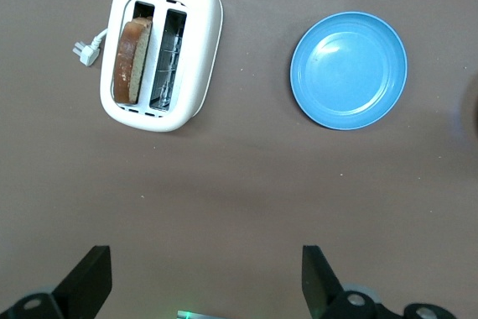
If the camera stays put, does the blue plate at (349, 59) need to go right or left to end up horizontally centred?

left

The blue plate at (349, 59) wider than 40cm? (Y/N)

N.

